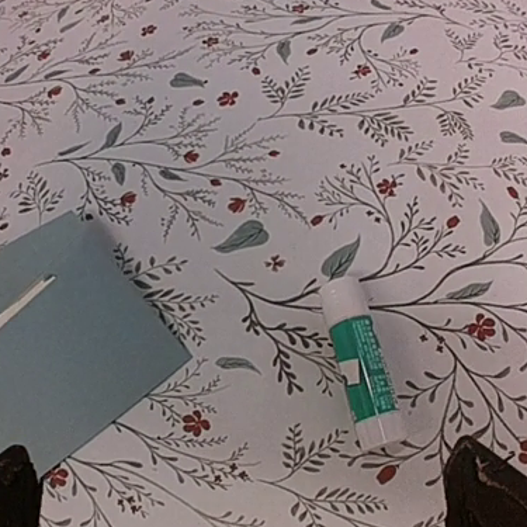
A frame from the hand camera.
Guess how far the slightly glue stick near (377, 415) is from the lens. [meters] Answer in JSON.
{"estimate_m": 0.203}

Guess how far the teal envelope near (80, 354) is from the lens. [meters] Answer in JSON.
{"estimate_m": 0.271}

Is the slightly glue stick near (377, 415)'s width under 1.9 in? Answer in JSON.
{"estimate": true}

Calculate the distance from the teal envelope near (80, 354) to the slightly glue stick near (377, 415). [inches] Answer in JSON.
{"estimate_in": 6.8}

